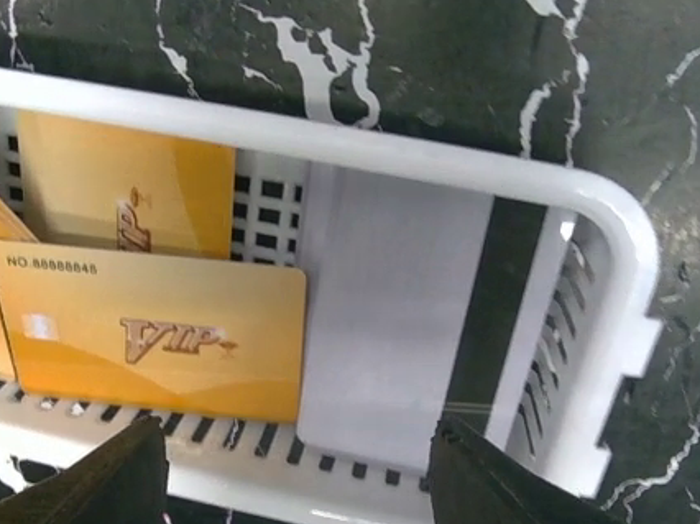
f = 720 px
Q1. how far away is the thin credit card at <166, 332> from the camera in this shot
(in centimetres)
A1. It's roughly 19.9 cm from the lens.

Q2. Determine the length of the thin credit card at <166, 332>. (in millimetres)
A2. Maybe 84 mm.

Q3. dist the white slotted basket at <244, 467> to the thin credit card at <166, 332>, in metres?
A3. 0.044 m or so.

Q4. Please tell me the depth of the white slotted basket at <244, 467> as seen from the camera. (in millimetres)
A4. Roughly 203 mm from the viewpoint.

